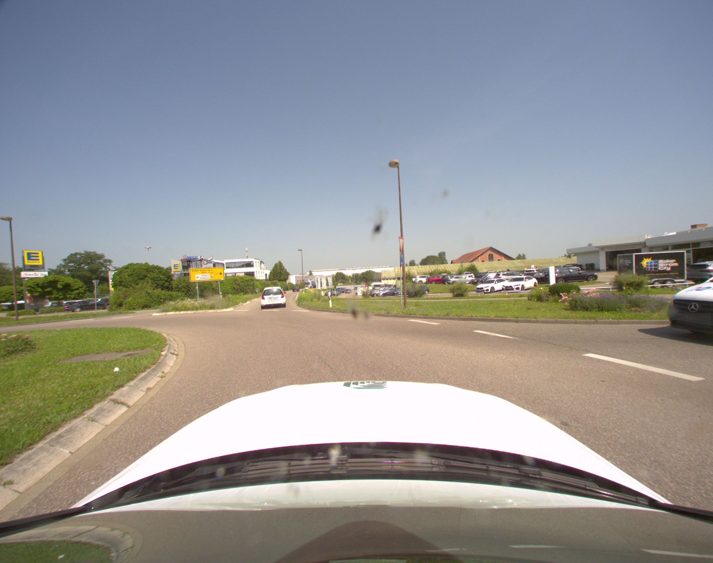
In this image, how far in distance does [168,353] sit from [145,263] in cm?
3567

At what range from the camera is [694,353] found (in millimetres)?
4764

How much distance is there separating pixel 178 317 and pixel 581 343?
1993 cm

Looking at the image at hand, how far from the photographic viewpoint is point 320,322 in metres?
10.7

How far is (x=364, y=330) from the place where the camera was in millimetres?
8565

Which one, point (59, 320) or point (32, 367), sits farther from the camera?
point (59, 320)

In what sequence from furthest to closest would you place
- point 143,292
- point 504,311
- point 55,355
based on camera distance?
point 143,292, point 504,311, point 55,355

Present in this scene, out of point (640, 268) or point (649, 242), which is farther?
point (649, 242)

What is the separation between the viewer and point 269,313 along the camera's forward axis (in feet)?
51.3

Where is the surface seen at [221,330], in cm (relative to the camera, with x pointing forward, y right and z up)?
(1011, -529, -189)

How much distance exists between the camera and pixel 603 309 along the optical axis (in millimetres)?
9474

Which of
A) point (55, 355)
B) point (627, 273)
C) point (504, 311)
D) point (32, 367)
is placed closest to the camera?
point (32, 367)

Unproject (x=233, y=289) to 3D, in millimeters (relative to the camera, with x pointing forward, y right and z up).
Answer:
(45825, -21909, -1578)

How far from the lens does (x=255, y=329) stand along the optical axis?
9.93 metres

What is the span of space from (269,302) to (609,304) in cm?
1780

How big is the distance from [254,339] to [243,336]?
88 cm

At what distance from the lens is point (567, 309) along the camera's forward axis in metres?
10.4

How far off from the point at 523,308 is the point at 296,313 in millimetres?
11159

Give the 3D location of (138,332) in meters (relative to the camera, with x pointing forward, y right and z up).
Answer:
(9.42, -7.87, -1.84)

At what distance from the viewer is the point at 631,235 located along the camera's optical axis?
3973 cm

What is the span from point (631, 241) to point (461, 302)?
40.7m

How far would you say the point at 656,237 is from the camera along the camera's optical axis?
36940mm

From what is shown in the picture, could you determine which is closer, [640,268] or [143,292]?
[640,268]
